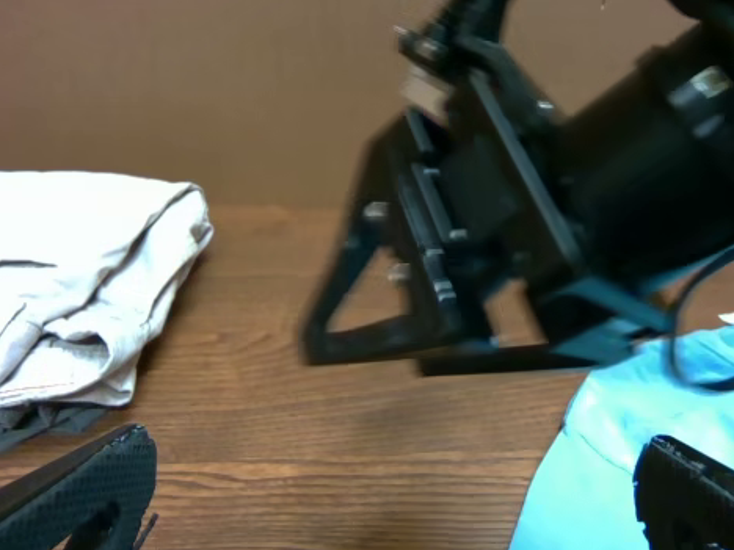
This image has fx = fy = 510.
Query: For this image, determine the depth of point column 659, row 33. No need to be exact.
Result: 52 cm
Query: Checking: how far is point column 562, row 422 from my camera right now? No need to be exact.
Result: 32 cm
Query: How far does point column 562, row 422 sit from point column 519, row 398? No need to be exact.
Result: 3 cm
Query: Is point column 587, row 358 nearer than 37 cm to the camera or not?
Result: Yes
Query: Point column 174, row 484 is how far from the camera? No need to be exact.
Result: 28 cm
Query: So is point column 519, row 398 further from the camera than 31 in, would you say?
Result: No
